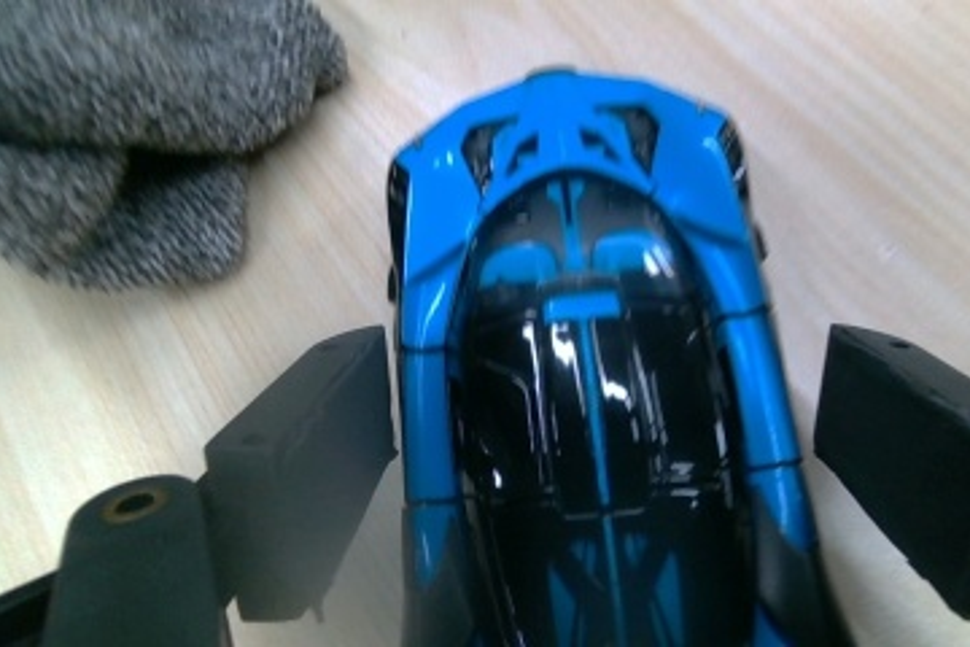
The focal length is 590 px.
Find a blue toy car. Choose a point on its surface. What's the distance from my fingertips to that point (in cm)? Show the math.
Where the fingertips would meet: at (600, 357), depth ≈ 11.2 cm
Blue toy car: at (607, 518), depth ≈ 7.0 cm
Forward = object depth - fingertip depth = 7.0 - 11.2 = -4.2 cm
Right of the fingertips ≈ -0.2 cm
Down from the fingertips ≈ 1.7 cm
Straight-line distance = √(forward² + right² + down²) = √((-4.2)² + (-0.2)² + 1.7²) = 4.5 cm
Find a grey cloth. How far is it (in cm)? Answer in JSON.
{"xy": [144, 87], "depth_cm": 11.0}
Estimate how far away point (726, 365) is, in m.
0.087
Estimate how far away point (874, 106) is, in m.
0.135
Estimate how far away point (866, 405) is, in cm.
7.9
